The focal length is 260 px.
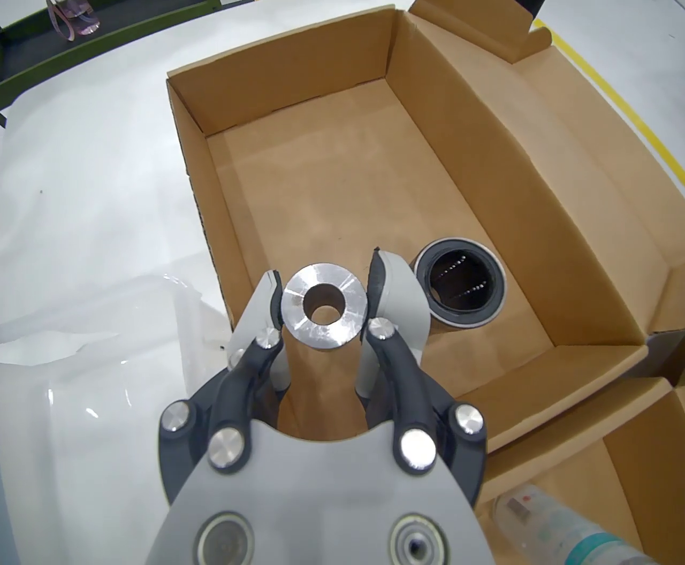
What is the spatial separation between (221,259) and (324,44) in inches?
8.33

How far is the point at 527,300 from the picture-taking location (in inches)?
7.68

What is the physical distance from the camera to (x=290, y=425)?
6.95 inches

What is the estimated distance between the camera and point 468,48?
0.753 feet

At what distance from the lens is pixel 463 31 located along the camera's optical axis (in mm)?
239

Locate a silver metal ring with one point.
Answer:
(347, 315)

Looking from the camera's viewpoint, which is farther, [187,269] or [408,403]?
[187,269]

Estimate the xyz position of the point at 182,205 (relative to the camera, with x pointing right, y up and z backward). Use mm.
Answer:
(-140, 65, -239)

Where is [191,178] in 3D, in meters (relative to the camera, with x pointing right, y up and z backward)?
(-0.092, 0.063, -0.167)

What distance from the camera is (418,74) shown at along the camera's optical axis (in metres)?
0.219

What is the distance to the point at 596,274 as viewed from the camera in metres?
0.140

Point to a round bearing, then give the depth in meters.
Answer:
(463,289), 0.152 meters

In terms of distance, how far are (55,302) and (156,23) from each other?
717 mm

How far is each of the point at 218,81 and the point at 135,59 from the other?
20.6 cm

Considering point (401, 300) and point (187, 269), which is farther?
point (187, 269)

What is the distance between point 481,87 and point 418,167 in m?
0.075

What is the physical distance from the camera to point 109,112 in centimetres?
27.8

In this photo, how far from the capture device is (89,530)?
0.546 feet

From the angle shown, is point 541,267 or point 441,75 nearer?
point 541,267
